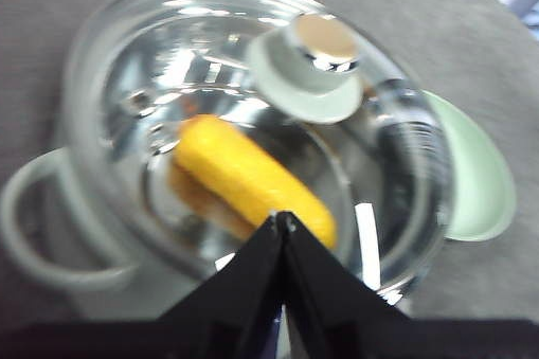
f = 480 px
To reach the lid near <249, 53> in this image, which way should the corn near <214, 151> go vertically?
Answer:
up
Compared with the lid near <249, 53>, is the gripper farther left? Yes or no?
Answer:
no
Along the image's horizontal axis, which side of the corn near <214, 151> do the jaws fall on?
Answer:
right
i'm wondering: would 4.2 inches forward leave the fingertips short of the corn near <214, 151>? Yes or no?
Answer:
yes
